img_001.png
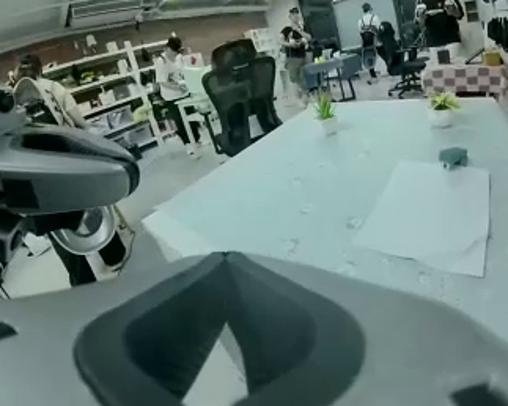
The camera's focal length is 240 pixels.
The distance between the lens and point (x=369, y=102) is 0.74 m.
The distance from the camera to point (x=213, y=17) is 4.16 m.
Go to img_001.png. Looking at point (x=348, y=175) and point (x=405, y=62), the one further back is point (x=405, y=62).
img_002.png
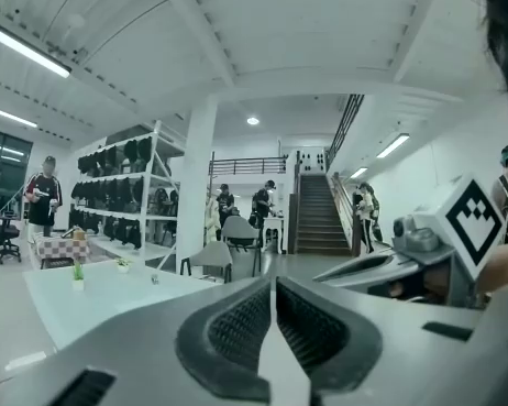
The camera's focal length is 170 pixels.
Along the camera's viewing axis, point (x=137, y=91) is 2.10 m out.
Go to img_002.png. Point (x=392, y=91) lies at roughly 1.38 m from the camera.
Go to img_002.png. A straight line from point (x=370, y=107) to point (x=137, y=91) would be 3.77 m long.
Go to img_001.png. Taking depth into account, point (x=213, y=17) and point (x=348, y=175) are 5.60 m apart.
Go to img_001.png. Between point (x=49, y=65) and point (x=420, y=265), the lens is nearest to point (x=420, y=265).
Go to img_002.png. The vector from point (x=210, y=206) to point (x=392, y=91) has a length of 2.83 m.
